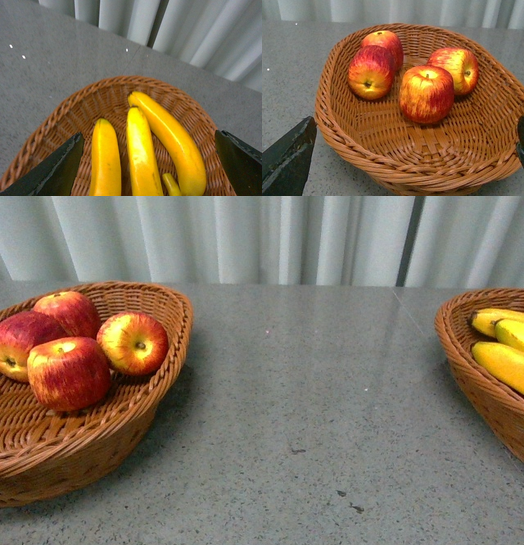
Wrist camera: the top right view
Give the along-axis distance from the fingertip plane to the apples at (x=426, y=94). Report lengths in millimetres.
About 141 mm.

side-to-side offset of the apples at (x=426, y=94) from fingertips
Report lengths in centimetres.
Roughly 3.1 cm right for the apples at (x=426, y=94).

